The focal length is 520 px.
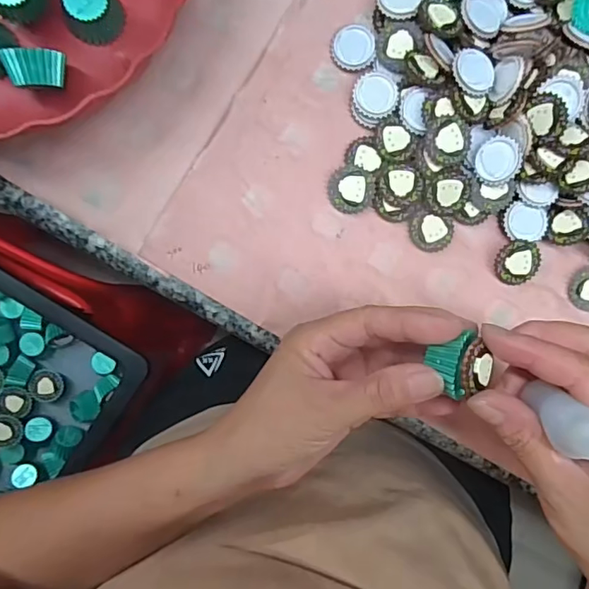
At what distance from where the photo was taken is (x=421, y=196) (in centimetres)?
32.3

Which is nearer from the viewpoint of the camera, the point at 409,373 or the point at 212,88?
the point at 409,373

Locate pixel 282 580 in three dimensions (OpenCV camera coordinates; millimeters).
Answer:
(-6, 134, 235)

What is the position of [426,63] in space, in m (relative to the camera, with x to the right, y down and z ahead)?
(0.080, -0.138, 0.315)

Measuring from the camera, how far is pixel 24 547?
282 mm

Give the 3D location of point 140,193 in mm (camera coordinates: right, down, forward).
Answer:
(-93, -61, 329)

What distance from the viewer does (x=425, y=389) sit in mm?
235

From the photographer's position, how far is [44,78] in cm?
31.6

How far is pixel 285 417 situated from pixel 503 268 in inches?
6.86

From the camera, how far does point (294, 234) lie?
329 millimetres

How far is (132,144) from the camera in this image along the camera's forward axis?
0.33 m

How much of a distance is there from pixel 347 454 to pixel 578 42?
303mm

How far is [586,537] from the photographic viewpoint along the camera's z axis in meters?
0.22

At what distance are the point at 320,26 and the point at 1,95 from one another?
20.0 centimetres

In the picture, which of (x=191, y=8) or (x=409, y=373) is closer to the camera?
(x=409, y=373)

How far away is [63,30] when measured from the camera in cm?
33.7

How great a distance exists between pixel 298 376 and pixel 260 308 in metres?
0.08

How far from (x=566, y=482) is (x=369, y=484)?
14.0 centimetres

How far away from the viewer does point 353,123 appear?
332 millimetres

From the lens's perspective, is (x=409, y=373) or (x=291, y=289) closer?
(x=409, y=373)

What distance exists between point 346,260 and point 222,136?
0.356 ft
